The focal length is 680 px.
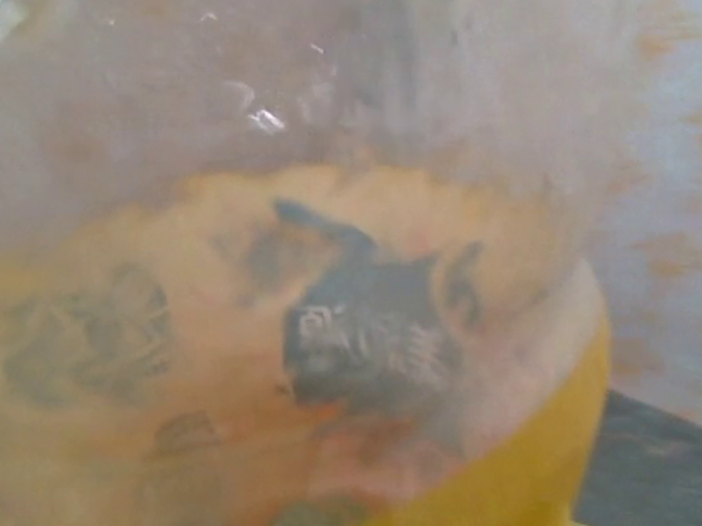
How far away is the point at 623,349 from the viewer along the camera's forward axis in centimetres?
67.2

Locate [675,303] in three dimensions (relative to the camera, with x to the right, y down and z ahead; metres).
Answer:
(0.292, 0.037, 0.618)

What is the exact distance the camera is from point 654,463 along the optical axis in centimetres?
62.0

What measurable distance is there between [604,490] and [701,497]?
0.083 m

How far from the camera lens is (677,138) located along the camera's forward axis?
546mm

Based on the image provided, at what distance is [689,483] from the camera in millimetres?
603

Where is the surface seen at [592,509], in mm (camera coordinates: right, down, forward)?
(207, 212, 578)

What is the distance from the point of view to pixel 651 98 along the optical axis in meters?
0.541

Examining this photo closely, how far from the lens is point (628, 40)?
0.527 m

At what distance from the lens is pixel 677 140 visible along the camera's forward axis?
54.7cm

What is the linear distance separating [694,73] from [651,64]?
0.031 metres

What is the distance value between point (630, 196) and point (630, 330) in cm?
14.2

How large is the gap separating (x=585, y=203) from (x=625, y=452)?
0.766 feet

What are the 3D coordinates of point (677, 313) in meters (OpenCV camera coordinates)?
(0.296, 0.046, 0.623)

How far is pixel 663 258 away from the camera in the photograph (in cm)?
60.3

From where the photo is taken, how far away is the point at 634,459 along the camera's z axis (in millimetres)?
621
